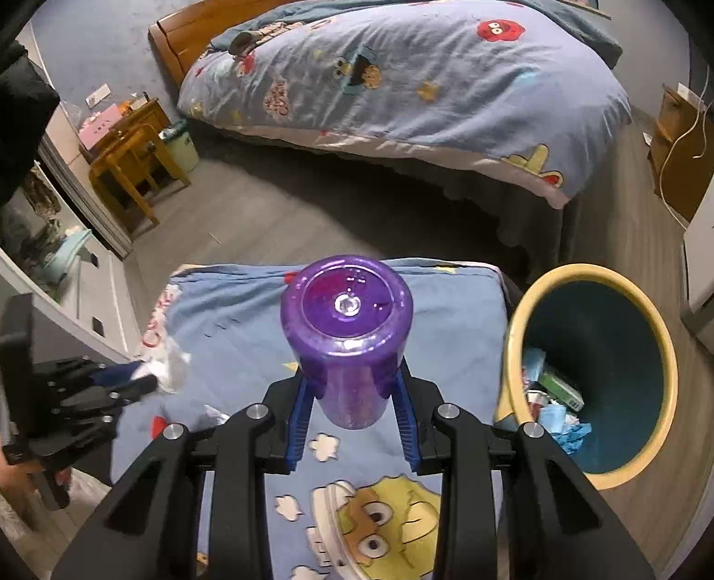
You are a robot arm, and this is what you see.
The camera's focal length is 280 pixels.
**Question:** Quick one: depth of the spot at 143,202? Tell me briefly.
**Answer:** Somewhere near 93.4 centimetres.

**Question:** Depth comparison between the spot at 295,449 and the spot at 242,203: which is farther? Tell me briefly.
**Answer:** The spot at 242,203 is further away.

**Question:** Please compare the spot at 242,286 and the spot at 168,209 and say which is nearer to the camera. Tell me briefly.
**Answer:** It's the spot at 242,286.

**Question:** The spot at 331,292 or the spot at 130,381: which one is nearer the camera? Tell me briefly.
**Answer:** The spot at 331,292, it seems.

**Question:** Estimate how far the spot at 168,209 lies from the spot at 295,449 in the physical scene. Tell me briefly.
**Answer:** Best guess: 139.3 centimetres.

